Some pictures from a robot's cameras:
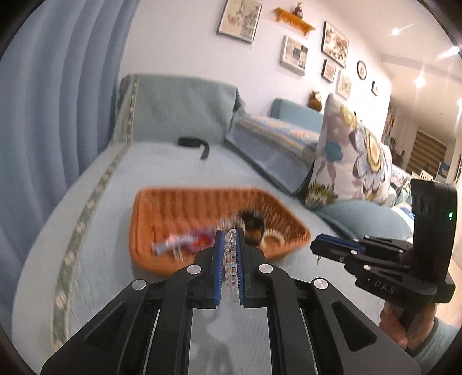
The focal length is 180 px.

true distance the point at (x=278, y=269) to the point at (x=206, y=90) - 1203 mm
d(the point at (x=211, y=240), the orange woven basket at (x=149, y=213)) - 132 mm
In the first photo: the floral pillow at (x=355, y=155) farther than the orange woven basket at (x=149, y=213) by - 143 mm
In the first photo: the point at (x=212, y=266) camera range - 84 mm
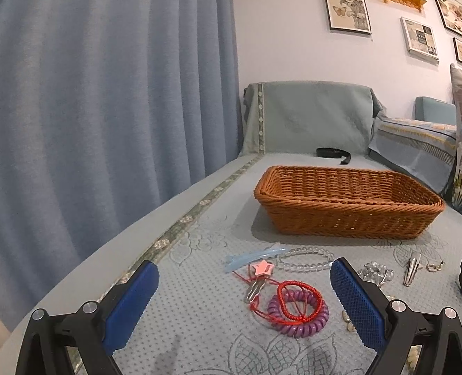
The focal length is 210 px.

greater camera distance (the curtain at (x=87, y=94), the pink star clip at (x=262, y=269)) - the curtain
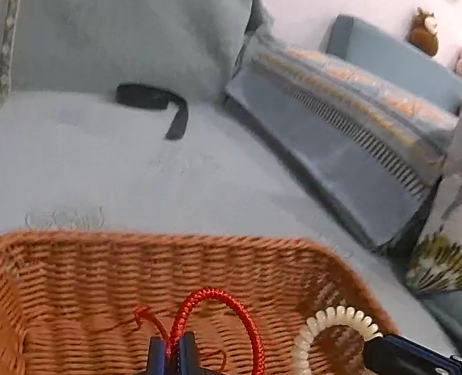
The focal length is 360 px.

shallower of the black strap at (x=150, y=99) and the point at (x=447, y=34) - the black strap at (x=150, y=99)
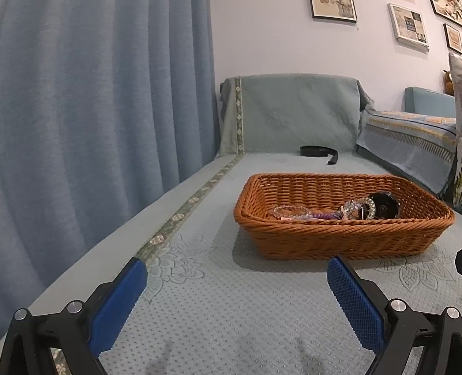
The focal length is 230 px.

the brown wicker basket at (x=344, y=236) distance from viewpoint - 209 mm
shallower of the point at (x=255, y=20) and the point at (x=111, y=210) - the point at (x=111, y=210)
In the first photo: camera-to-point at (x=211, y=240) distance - 282 mm
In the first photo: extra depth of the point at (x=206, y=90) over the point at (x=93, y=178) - 583 mm
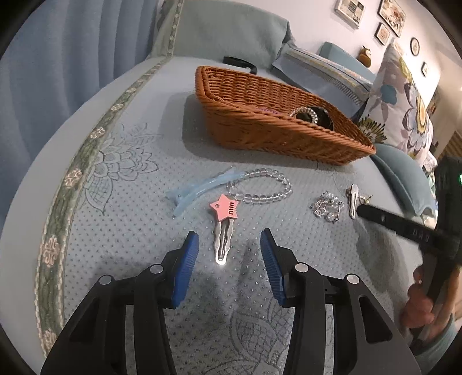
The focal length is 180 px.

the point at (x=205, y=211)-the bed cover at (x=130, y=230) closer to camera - the bed cover at (x=130, y=230)
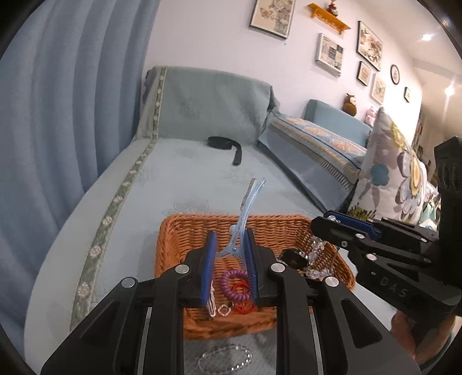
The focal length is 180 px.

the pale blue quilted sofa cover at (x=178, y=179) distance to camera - 532 mm
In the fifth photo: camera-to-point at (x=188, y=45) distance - 739 mm
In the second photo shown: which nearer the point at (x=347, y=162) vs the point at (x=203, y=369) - the point at (x=203, y=369)
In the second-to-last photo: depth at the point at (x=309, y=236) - 155 mm
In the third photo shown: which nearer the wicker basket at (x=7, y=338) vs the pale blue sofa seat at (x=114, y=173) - the wicker basket
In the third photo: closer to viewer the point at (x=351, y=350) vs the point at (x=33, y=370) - the point at (x=33, y=370)
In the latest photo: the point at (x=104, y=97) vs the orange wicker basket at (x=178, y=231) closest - the orange wicker basket at (x=178, y=231)
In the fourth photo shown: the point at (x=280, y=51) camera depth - 1184 mm
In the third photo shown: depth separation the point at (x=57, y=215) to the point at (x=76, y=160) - 141 mm
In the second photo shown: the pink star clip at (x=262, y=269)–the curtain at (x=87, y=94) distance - 477 mm
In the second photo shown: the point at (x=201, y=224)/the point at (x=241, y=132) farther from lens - the point at (x=241, y=132)
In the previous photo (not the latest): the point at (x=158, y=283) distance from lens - 67 mm
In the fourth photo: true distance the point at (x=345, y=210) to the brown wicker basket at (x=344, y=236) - 87 mm
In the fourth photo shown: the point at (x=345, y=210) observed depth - 283 mm
